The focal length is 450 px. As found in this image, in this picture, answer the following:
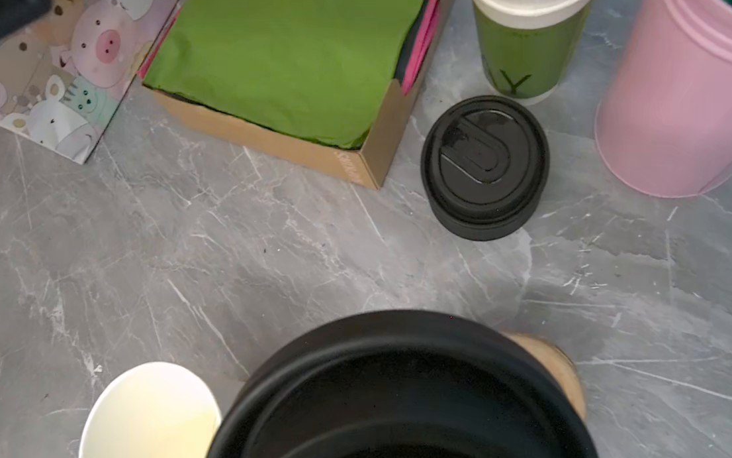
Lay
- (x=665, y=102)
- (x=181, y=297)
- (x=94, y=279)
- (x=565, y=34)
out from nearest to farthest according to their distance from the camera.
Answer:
(x=665, y=102)
(x=565, y=34)
(x=181, y=297)
(x=94, y=279)

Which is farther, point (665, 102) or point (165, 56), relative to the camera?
point (165, 56)

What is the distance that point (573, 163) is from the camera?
33.7cm

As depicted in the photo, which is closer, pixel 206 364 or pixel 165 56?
pixel 206 364

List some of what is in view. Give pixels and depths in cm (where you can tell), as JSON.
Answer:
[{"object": "carrier", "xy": [550, 360]}, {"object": "round black lid", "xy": [402, 399], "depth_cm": 7.4}, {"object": "cup", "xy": [145, 453], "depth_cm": 27.9}]

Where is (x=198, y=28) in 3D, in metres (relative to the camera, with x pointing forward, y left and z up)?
(0.409, 0.139, 0.154)

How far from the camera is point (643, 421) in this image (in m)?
0.27

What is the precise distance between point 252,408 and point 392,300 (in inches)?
10.28

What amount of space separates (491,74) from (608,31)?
0.362 ft

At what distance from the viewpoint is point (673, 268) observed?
0.968 ft

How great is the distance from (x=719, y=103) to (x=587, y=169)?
0.12m

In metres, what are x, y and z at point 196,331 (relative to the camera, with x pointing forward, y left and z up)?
(0.381, 0.140, -0.081)

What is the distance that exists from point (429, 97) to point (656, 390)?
0.891ft

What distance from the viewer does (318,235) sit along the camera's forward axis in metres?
0.38

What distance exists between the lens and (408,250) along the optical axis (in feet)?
1.15

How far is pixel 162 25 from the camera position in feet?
1.61

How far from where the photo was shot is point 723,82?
206 millimetres

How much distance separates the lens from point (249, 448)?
0.285 ft
